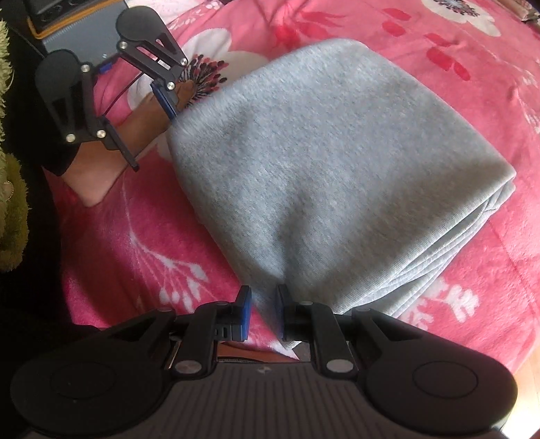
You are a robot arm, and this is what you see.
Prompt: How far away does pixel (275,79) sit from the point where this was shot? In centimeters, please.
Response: 19.5 cm

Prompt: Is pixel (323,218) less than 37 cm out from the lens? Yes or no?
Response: Yes

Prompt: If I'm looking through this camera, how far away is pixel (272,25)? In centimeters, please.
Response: 30.6 cm

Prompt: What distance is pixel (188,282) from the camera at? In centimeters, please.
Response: 22.5 cm

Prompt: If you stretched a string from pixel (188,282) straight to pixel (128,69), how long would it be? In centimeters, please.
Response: 36.4 cm

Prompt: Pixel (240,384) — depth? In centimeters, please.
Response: 5.1 cm

